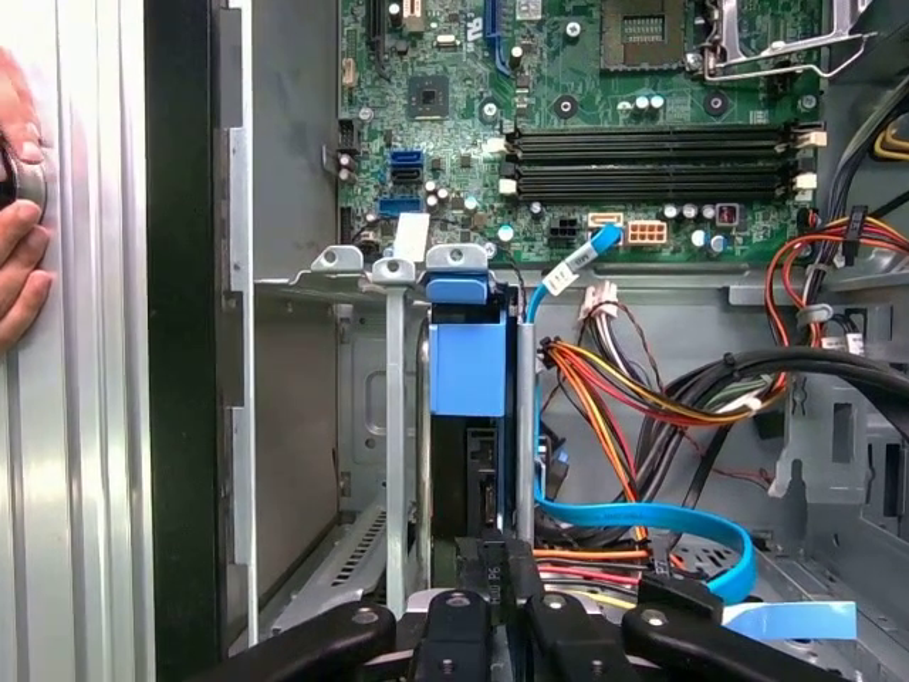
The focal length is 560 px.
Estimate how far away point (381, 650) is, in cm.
10.2
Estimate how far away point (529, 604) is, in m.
0.112
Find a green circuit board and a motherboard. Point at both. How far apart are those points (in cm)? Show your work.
Green circuit board: at (452, 128), depth ≈ 29.3 cm
Motherboard: at (529, 121), depth ≈ 28.9 cm
Offset in the image plane ≈ 4.0 cm
Depth offset = 29.3 - 28.9 = 0.4 cm
Straight-line distance = √(offset in the image plane² + depth offset²) = √(4.0² + 0.4²) = 4.0 cm
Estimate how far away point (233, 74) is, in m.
0.150
